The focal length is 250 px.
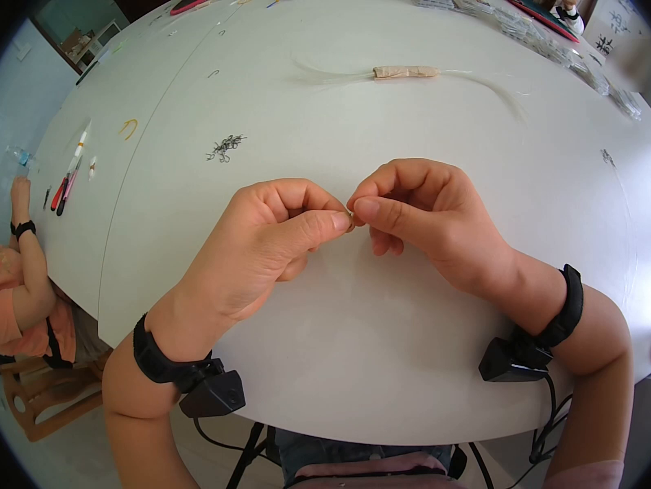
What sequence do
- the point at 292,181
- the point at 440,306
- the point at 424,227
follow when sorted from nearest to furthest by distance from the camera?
1. the point at 424,227
2. the point at 292,181
3. the point at 440,306

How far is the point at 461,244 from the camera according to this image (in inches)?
4.76

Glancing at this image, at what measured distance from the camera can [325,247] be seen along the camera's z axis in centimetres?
20.9

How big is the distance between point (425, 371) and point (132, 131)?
510mm

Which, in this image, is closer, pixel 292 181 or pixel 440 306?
pixel 292 181

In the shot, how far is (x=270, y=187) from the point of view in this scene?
0.491ft

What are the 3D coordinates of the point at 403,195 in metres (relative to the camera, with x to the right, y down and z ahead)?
(0.058, -0.037, 0.178)

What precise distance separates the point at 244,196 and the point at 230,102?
0.653 ft

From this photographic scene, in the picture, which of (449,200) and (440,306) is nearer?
(449,200)

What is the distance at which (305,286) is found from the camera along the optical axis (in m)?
0.20

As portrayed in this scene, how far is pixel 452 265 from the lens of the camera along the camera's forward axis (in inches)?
5.05

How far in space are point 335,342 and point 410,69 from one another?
0.30m

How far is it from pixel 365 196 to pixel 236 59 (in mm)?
324

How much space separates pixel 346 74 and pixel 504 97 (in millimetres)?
205

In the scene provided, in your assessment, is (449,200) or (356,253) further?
(356,253)

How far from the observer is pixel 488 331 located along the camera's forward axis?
17.5 cm

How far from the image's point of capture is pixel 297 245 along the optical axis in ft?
0.44

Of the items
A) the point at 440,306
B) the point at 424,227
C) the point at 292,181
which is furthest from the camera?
the point at 440,306

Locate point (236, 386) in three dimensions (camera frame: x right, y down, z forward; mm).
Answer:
(-66, 103, 153)

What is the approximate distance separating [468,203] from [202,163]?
0.26m

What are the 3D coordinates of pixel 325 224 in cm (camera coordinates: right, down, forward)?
(0.0, -1.1, 13.7)

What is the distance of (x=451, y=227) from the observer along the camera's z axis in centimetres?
12.3

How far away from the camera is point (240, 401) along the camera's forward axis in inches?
5.79
